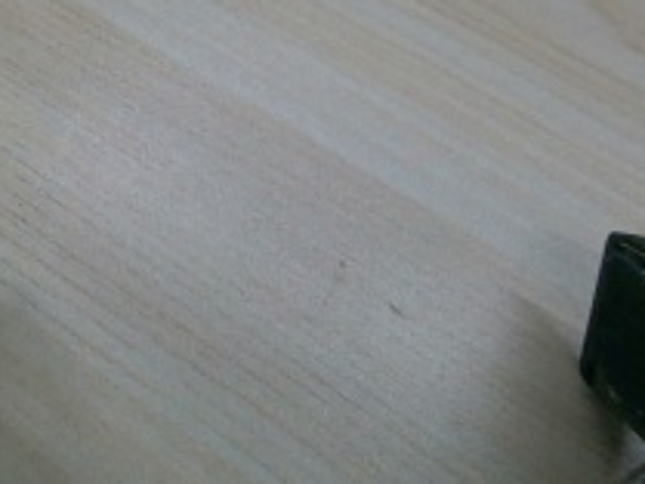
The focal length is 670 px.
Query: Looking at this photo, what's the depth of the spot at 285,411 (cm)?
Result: 9.8
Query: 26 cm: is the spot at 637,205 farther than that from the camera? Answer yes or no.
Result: no
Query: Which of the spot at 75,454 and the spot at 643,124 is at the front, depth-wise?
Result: spot at 75,454
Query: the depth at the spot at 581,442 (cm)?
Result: 10.5
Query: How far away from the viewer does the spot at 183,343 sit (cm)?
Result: 10.0
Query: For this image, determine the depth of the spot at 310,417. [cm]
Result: 9.9
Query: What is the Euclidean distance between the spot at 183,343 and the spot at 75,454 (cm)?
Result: 2.2
